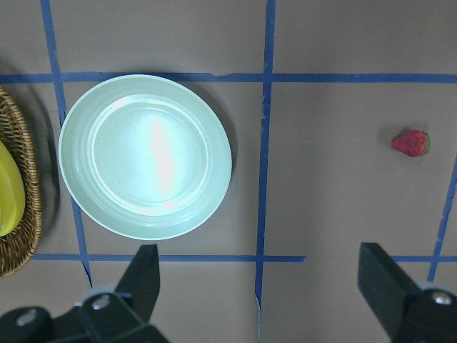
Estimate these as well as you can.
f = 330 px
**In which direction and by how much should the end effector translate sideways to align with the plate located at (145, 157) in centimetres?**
Left 12.3 cm

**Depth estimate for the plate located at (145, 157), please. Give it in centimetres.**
39.8 cm

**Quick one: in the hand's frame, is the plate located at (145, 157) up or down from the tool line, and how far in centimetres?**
Up 0.4 cm

